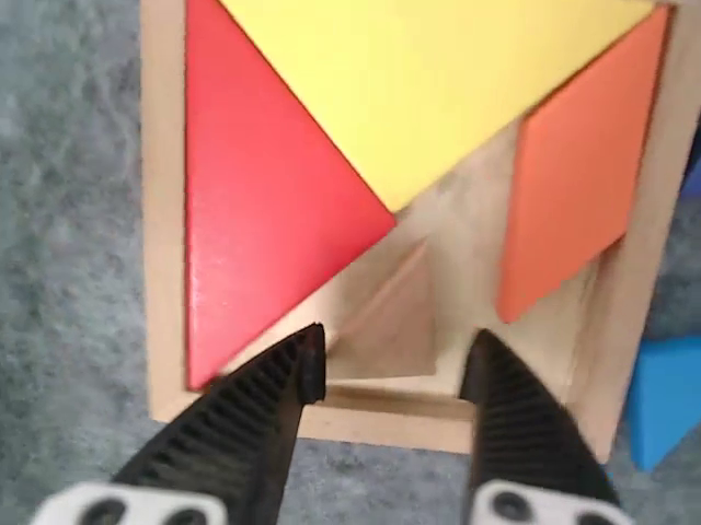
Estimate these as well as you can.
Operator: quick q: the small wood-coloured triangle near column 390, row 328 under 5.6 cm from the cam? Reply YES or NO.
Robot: NO
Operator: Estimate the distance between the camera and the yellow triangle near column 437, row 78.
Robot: It's roughly 11.0 cm from the lens.
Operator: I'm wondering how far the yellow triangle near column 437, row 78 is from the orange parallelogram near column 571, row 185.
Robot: Approximately 3.9 cm.
